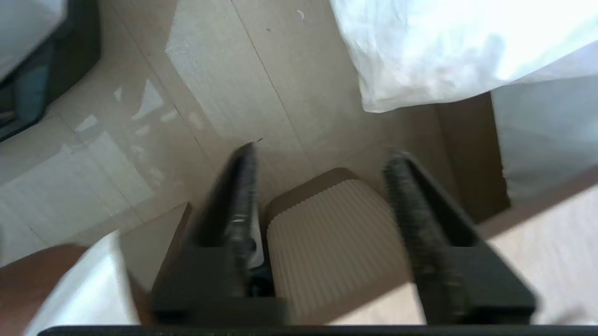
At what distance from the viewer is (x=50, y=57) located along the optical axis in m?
0.373

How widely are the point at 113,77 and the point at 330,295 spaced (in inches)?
22.79

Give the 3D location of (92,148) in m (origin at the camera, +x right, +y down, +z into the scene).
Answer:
(-0.442, -0.040, 0.634)

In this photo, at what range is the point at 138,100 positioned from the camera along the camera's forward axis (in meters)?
0.621

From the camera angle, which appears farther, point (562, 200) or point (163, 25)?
point (163, 25)

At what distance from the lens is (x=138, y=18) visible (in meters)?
0.576

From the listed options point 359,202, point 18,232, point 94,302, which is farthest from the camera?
point 18,232

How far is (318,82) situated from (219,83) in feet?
0.701

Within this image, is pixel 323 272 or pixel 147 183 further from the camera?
pixel 147 183

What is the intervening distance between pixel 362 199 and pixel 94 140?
1.856 ft

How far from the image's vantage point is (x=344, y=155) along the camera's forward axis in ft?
2.429

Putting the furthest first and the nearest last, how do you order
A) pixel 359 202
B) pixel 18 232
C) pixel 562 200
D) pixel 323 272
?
pixel 18 232
pixel 359 202
pixel 323 272
pixel 562 200

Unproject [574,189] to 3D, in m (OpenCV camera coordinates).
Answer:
(0.223, 0.018, 0.245)

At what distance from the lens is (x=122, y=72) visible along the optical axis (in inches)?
23.60

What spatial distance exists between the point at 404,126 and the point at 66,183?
777 millimetres

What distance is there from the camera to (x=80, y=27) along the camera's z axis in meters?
0.401

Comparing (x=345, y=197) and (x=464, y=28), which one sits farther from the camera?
(x=345, y=197)

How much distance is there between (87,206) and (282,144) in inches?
18.07

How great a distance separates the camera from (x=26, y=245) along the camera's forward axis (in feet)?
2.213

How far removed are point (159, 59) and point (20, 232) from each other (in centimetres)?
49.9

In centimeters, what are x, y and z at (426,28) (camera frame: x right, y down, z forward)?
(9.0, -10.1, 21.7)

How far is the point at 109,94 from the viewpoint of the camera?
60.8cm

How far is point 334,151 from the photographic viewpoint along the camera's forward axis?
73.3cm
